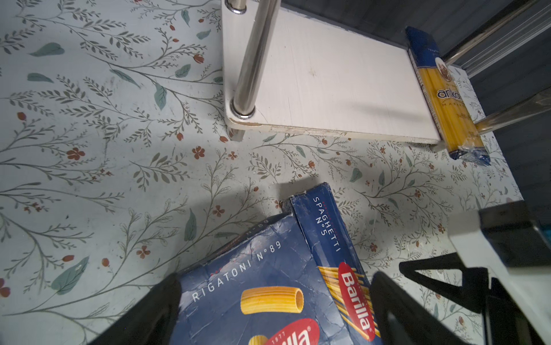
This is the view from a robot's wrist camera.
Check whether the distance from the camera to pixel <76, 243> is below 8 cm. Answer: No.
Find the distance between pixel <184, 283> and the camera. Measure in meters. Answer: 0.16 m, roughly.
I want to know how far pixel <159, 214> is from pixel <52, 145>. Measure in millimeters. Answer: Somewhere around 132 mm.
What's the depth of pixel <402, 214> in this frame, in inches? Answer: It's 14 in away.
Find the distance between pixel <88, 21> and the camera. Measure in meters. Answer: 0.26 m.
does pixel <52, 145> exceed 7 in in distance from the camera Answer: Yes.
